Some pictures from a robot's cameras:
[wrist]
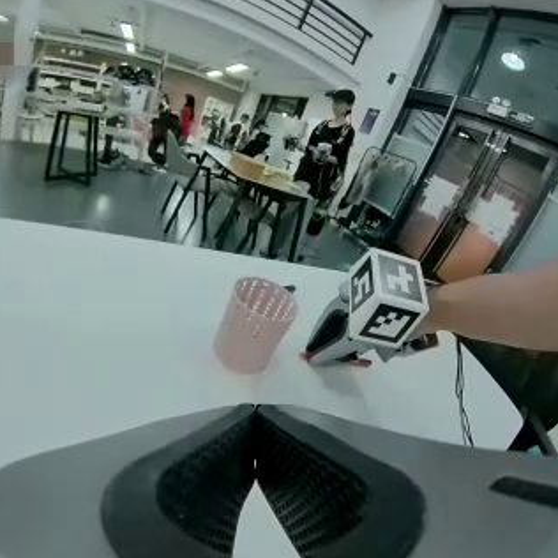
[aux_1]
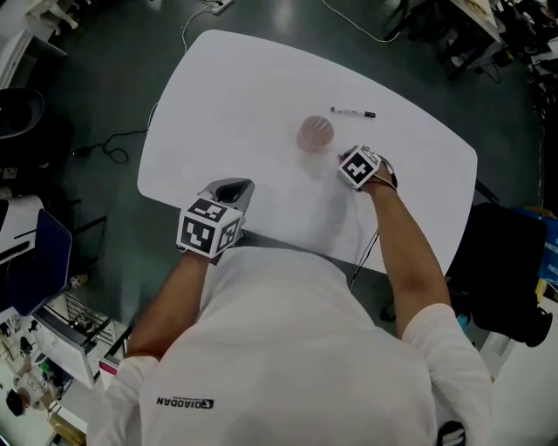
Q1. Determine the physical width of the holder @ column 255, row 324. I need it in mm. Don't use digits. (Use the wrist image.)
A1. Seventy-six millimetres.

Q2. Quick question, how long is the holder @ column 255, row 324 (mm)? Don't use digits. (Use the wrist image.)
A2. One hundred twenty-eight millimetres.

